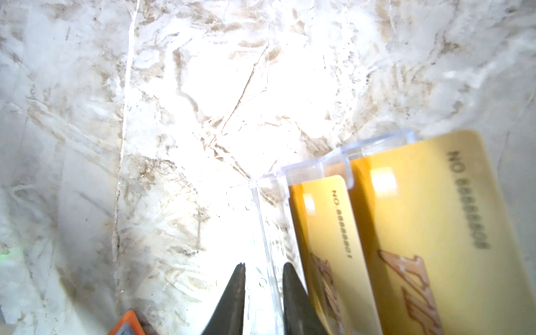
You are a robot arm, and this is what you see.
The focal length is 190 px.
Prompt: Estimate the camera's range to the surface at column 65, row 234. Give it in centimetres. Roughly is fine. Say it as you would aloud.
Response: Twenty-one centimetres

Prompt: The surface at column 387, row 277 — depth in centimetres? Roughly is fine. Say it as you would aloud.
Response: Seven centimetres

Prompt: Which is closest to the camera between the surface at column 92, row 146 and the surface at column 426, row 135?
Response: The surface at column 426, row 135

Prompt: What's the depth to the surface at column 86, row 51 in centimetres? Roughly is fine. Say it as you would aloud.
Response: Twenty-two centimetres

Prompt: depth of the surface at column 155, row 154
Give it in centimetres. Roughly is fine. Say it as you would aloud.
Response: Nineteen centimetres

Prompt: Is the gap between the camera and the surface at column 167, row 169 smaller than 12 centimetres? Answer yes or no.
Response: No

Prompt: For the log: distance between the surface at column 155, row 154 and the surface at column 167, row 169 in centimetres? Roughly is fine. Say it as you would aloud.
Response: Two centimetres

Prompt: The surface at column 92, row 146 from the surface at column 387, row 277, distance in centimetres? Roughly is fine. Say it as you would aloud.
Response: Twenty-nine centimetres

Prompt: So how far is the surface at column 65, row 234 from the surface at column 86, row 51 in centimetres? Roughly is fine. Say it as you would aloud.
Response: Twenty centimetres

